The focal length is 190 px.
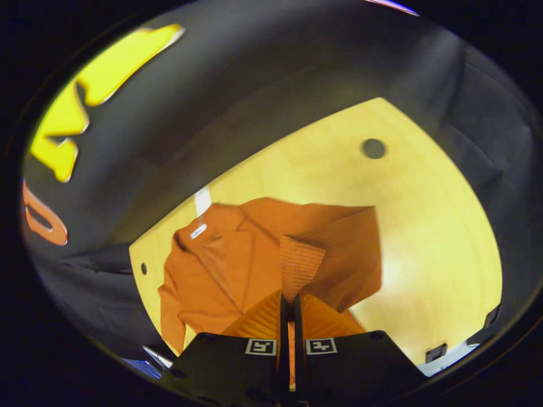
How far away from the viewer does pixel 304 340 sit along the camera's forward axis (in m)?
0.07

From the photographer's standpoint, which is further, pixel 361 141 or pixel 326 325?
pixel 361 141

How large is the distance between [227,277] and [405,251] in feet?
1.13

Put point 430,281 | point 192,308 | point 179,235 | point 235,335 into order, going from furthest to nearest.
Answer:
point 179,235 > point 192,308 > point 430,281 > point 235,335

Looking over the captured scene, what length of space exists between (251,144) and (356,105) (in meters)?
0.29

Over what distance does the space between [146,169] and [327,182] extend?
34.8 centimetres

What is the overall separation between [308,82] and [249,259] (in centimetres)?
38.5

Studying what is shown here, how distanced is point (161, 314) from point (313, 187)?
2.101 feet

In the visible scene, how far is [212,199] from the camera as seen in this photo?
449 mm

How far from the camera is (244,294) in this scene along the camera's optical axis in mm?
314

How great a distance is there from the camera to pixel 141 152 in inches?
9.08

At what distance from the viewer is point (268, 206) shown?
35.1 centimetres

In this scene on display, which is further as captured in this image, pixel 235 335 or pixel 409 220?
pixel 409 220

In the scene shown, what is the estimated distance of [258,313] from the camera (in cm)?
9.9

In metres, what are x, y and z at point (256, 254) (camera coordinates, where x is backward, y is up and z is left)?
(-0.333, -0.108, 0.030)

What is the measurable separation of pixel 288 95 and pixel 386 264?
0.37 metres

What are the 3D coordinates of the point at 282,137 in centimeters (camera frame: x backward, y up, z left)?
(-41.3, 18.1, -2.4)

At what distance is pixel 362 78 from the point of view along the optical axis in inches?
9.91

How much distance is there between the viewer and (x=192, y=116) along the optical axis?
0.22 metres

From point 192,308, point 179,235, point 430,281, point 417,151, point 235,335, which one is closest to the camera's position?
point 235,335

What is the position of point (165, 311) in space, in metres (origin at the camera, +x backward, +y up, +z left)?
(-0.400, -0.377, 0.349)

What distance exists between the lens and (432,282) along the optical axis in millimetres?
187

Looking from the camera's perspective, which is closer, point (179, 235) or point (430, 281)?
point (430, 281)
